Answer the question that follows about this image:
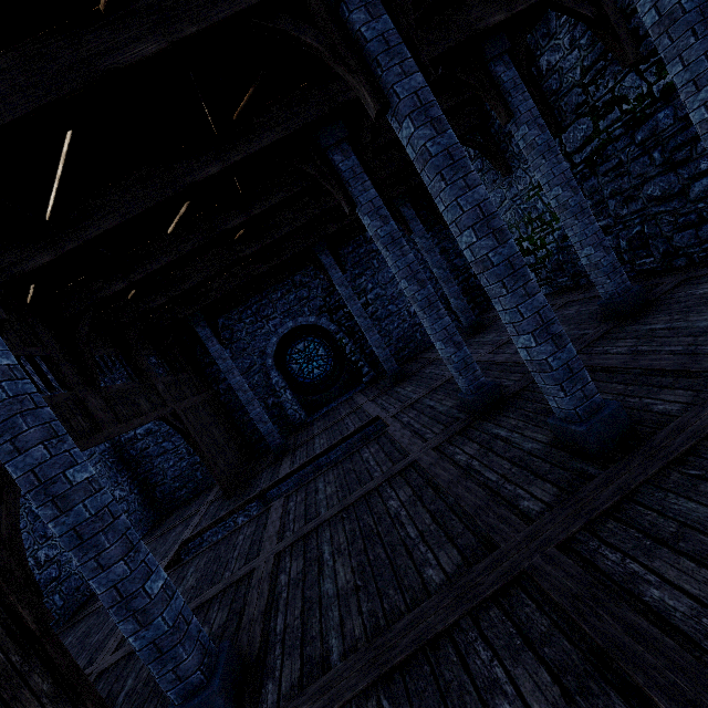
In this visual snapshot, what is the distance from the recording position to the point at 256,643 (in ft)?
12.8

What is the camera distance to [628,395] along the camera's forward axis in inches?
170

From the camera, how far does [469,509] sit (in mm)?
3959

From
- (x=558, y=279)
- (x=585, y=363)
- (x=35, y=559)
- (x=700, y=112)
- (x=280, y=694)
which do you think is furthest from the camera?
(x=558, y=279)

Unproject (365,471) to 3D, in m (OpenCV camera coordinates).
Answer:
(0.22, 2.21, 6.65)

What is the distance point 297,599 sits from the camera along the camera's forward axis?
4277 millimetres

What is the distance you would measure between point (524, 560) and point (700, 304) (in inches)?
202

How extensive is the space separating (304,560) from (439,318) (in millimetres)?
4240

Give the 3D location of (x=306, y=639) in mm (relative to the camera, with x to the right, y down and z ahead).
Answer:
(-475, 2887, 3574)

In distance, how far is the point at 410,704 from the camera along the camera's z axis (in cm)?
248

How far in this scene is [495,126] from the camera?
1009 centimetres

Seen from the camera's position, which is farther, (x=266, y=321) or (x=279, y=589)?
(x=266, y=321)

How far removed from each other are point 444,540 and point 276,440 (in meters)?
8.69

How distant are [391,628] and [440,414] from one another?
178 inches

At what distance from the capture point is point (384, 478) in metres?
5.87

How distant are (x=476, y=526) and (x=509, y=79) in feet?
23.4

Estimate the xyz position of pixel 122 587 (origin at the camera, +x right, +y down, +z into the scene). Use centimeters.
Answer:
(-203, 205, 310)

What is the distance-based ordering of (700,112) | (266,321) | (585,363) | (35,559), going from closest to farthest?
(700,112) → (585,363) → (35,559) → (266,321)

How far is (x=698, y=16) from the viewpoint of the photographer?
12.4ft

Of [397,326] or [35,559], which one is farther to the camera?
[397,326]

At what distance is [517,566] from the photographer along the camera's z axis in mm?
2955

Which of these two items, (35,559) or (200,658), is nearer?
(200,658)

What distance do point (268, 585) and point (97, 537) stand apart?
102 inches
